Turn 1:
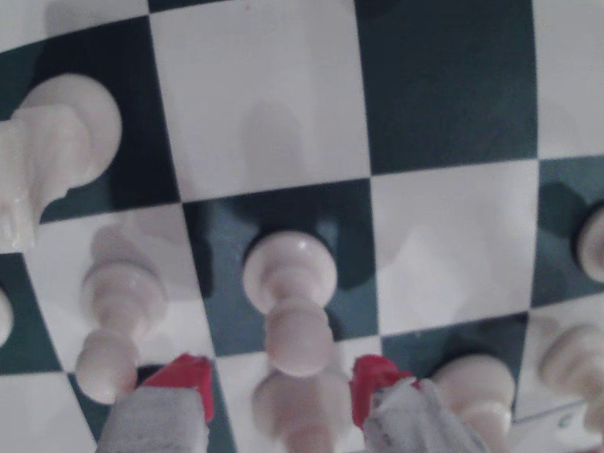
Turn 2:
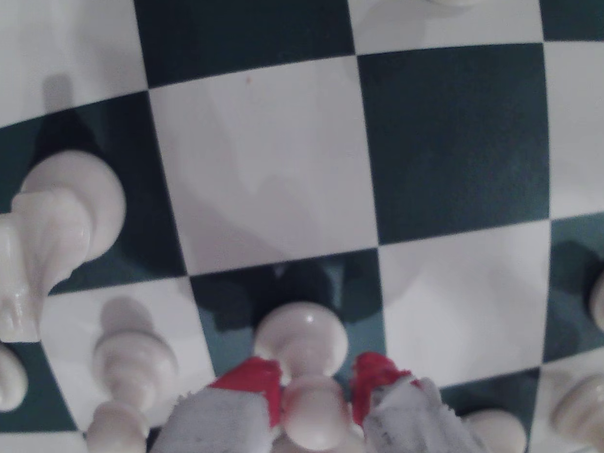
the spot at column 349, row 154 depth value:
108 mm
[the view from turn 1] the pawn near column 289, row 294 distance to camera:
112 mm
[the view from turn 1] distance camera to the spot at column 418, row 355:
136 mm
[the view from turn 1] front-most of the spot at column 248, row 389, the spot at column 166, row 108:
the spot at column 166, row 108
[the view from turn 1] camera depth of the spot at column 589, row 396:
127 mm
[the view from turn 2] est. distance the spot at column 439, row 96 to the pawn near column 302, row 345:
53 mm
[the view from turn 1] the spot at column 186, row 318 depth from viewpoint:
126 mm
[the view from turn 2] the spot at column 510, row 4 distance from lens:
99 mm
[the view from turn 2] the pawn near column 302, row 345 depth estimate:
111 mm
